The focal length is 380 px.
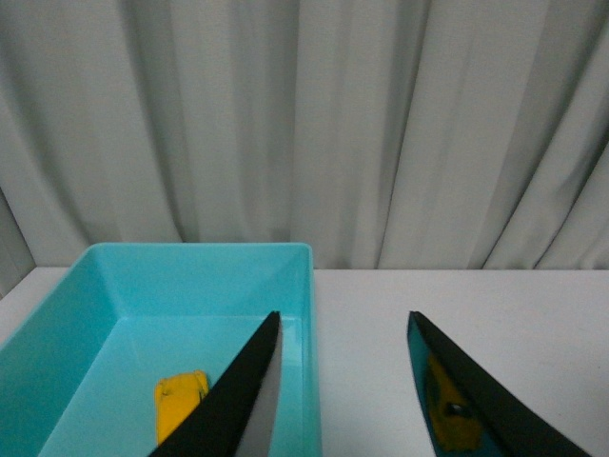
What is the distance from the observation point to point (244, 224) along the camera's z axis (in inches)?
19.12

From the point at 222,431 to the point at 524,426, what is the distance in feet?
0.16

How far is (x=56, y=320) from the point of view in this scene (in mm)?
348

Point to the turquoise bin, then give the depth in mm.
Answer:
[307,286], 369 mm

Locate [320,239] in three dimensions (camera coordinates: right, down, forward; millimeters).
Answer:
(22, 7, 515)

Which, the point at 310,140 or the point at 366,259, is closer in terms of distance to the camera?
the point at 310,140

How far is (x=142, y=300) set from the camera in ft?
1.47

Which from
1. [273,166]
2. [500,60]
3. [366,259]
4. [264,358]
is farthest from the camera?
[366,259]

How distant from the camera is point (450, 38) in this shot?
1.200 ft

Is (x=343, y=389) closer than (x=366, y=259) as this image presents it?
Yes

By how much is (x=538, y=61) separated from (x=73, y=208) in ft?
1.88

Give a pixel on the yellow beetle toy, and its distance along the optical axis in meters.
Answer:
(181, 405), 0.315 meters

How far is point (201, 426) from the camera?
0.204 ft

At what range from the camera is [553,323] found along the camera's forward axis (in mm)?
459

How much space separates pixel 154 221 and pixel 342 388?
305 millimetres

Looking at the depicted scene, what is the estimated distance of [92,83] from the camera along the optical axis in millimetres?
392

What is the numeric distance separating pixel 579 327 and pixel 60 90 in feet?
2.15

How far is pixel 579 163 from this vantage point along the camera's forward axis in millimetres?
443

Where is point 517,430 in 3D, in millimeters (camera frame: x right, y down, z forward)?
(35, 32, 62)
